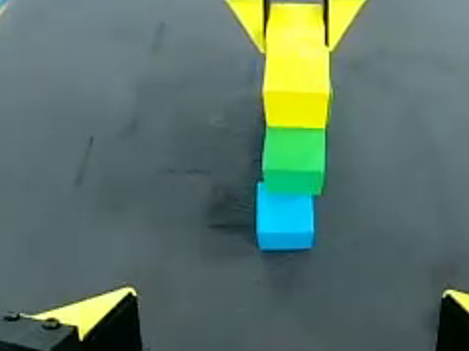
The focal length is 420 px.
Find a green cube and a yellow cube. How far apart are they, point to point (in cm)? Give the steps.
Green cube: at (292, 150), depth ≈ 20.5 cm
Yellow cube: at (296, 71), depth ≈ 19.4 cm
Gap across the image ≈ 3.7 cm
Depth gap = 20.5 - 19.4 = 1.1 cm
Distance = √(gap across the image² + depth gap²) = √(3.7² + 1.1²) = 3.9 cm
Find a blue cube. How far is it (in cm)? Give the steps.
Location: (282, 215)
Edges: (257, 215), (312, 215)
Size in the image = 312 - 257 = 55 px
Real size ≈ 2.9 cm
Distance = focal length · real size / size in the image = 420 · 2.9 / 55 = 22.1 cm
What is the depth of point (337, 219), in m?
0.249
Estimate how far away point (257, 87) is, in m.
0.304
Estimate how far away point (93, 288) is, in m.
0.227
